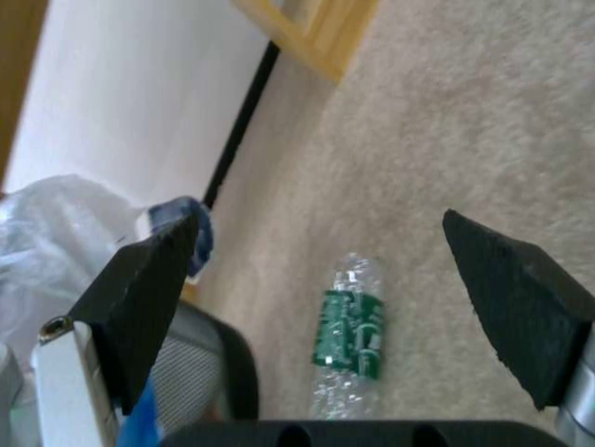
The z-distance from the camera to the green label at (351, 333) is 27.4 cm.
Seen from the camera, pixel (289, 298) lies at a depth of 46.2 cm.
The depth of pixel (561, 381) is 7.2 cm.
